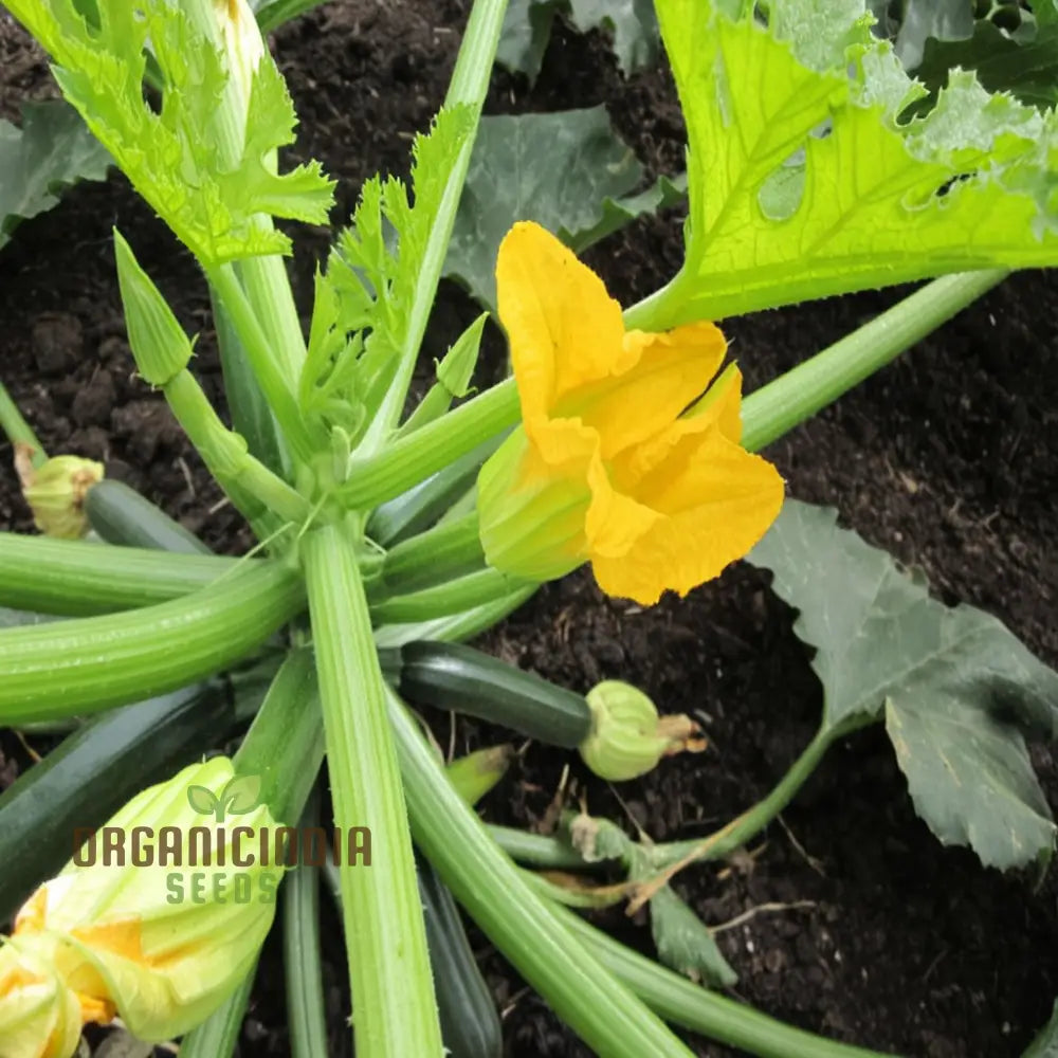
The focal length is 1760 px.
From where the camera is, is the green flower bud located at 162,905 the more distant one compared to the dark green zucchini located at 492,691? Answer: no
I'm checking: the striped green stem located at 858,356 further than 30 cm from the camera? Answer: yes
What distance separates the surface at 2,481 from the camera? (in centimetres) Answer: 84.8 cm
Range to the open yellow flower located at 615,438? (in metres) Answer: 0.528 m
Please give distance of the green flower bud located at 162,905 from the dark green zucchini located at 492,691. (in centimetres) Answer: 22.8 cm
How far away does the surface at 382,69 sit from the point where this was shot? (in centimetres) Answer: 97.2 cm
